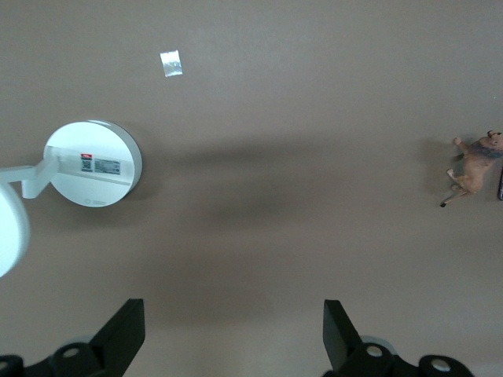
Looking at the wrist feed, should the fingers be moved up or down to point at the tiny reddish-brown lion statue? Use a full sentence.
For the jaws to point directly at the tiny reddish-brown lion statue, the camera frame direction is up.

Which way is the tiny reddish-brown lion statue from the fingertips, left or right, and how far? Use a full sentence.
I need to move sideways to line up with the tiny reddish-brown lion statue, and the move is 32.3cm right.

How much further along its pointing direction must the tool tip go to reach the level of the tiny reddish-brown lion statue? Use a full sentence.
The remaining forward travel before the fingers are even with the tiny reddish-brown lion statue is 25.9cm.

